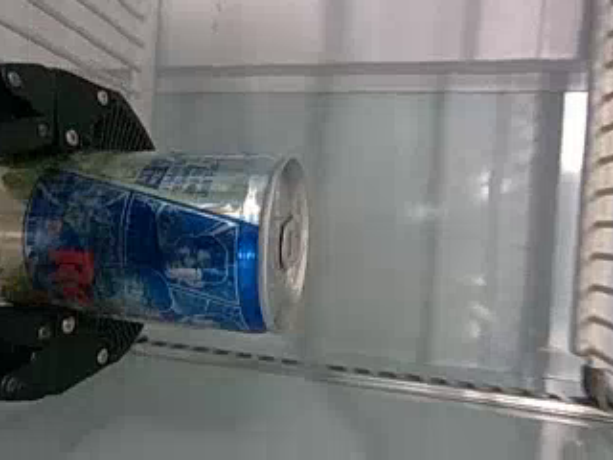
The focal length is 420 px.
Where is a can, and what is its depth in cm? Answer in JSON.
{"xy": [142, 234], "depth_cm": 11.6}
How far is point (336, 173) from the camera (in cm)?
27.5
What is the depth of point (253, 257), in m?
0.108
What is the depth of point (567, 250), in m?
0.247
